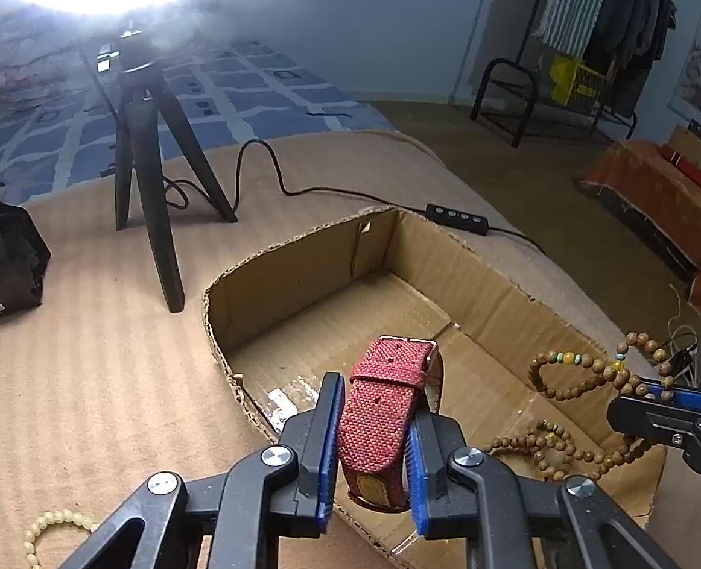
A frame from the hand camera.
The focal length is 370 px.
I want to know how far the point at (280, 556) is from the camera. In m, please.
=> Around 0.151 metres.
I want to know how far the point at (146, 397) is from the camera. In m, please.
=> Around 0.203 metres.
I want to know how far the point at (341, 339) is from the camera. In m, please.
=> Around 0.249 metres.
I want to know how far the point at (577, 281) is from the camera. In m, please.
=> Around 0.901 metres.
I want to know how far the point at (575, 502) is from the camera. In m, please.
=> Around 0.055 metres.
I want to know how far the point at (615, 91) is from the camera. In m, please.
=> Around 1.636 metres.
